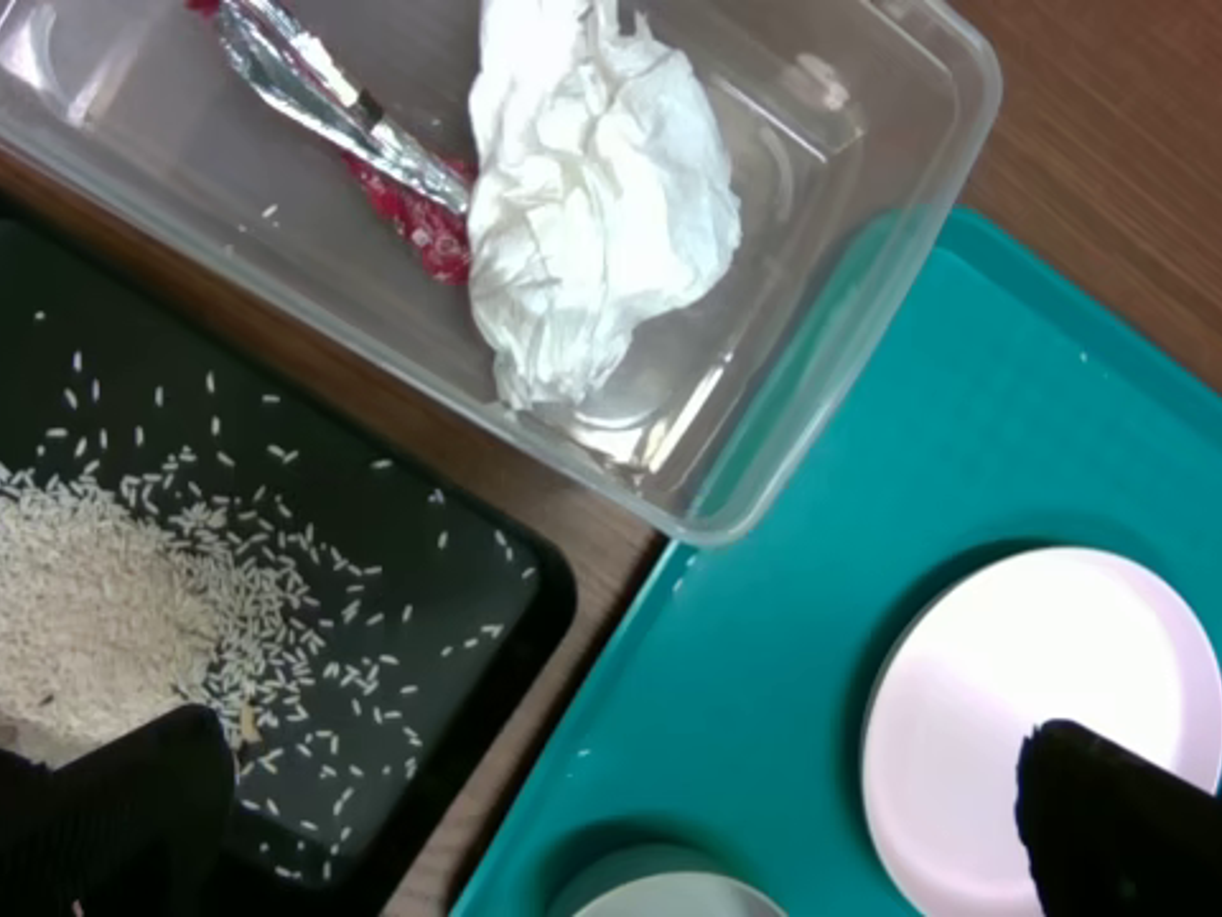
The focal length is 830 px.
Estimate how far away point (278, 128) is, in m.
0.31
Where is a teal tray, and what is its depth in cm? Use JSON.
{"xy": [1024, 434], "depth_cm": 38.6}
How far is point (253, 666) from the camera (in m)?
0.33
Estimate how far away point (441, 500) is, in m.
0.34
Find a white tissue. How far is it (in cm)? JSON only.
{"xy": [607, 205], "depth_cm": 29.5}
